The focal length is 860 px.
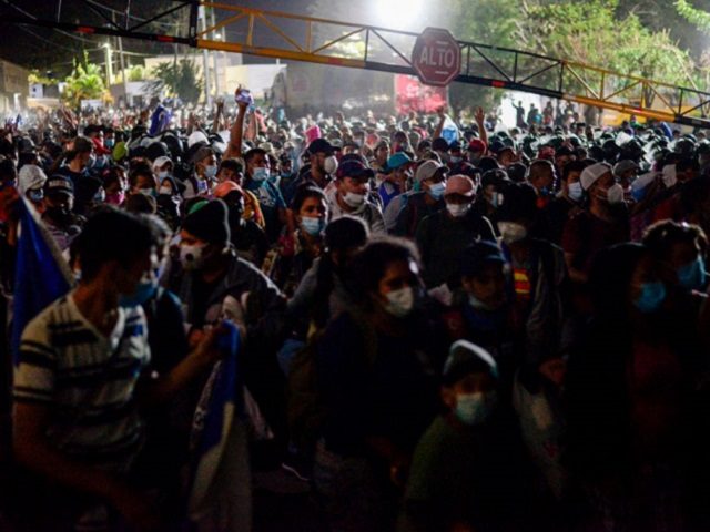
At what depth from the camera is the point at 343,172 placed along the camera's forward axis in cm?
705

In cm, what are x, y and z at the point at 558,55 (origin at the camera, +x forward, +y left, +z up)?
(4081, -966, 998)

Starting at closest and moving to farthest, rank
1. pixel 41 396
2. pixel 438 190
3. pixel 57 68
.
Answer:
1. pixel 41 396
2. pixel 438 190
3. pixel 57 68

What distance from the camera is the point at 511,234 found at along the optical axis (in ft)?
17.1

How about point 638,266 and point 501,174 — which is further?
point 501,174

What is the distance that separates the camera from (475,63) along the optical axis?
4581 centimetres

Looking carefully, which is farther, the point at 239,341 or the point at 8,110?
the point at 8,110

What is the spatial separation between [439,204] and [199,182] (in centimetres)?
319

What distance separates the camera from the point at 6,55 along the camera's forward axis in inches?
2264

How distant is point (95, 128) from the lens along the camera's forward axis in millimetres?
15586

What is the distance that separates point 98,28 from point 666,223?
45.4 feet

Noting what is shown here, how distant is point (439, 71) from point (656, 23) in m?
35.5

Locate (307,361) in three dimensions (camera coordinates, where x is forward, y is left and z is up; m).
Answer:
(3.83, 0.21, -0.43)

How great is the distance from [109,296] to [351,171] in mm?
4154

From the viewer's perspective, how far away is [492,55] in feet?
144

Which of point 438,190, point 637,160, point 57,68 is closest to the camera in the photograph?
point 438,190

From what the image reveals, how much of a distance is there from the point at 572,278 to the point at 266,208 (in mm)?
3807

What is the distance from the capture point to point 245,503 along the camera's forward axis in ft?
11.4

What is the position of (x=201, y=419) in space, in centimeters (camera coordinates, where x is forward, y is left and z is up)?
(382, 68, -68)

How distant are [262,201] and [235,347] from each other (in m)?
5.52

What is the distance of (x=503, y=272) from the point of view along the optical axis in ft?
14.3

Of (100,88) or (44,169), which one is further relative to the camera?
(100,88)

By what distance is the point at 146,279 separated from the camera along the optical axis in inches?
122
